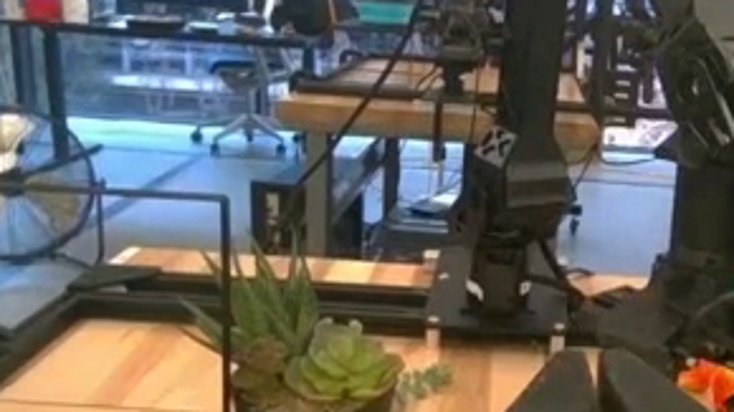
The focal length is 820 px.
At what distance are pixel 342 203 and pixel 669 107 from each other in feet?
6.194

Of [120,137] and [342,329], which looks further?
[120,137]

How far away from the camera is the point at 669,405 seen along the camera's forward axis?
0.264 feet

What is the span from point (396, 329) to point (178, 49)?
3541 mm

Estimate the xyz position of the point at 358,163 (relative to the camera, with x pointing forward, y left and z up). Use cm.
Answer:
(264.0, 1.6, 13.3)

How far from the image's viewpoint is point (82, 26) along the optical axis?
12.745 ft

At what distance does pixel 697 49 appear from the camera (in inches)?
17.61

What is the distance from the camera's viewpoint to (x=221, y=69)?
4023 mm

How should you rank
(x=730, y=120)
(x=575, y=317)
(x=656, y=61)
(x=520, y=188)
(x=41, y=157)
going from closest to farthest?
(x=730, y=120)
(x=656, y=61)
(x=520, y=188)
(x=575, y=317)
(x=41, y=157)

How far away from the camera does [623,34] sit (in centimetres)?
199.5

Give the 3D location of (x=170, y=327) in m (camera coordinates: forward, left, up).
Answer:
(0.746, 0.163, -0.105)

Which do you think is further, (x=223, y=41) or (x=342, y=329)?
(x=223, y=41)

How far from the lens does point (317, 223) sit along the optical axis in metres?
2.023

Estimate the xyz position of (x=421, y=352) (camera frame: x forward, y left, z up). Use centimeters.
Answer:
(68.8, -4.7, -12.3)

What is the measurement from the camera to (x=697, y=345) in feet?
1.469

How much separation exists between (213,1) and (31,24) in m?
0.774

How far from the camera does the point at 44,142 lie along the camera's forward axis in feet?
11.272

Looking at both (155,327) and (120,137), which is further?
(120,137)

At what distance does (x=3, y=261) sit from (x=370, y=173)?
53.20 inches

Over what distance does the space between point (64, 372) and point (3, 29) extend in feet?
13.337

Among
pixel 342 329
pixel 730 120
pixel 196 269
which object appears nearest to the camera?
pixel 730 120

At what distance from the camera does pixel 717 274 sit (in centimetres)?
45.5

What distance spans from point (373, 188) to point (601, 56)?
120.2 cm
